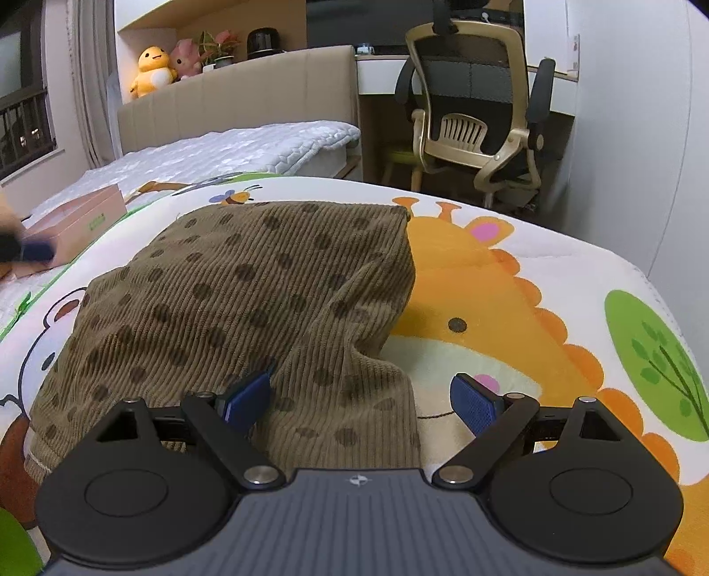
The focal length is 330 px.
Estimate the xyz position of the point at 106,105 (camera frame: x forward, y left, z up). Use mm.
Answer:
(1591, 1875, 1455)

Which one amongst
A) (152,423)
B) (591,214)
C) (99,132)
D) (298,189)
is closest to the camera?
(152,423)

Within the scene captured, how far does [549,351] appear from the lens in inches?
7.39

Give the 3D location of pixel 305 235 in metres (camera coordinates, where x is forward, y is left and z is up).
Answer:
(0.158, 0.026, 0.032)

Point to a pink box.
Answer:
(75, 222)

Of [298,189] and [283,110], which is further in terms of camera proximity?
[283,110]

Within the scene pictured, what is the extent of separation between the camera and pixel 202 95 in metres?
1.197

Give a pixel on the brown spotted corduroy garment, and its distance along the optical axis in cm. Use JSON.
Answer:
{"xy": [248, 306], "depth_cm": 13.8}

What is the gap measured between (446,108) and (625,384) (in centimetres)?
115.5

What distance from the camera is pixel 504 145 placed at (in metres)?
0.862

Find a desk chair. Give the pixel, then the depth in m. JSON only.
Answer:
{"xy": [479, 115], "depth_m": 0.946}

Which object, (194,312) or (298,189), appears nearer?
(194,312)

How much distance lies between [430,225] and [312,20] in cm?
163.2

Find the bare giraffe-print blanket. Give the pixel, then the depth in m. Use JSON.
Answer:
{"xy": [510, 284], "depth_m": 0.243}

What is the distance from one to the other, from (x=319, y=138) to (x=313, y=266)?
0.878 m

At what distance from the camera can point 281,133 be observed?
98.6 cm

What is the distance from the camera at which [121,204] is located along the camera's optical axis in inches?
19.22

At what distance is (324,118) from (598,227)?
1092 millimetres

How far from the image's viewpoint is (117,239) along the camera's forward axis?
36.4 cm

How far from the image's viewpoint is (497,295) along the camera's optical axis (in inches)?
9.16

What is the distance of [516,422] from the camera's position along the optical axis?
0.073m
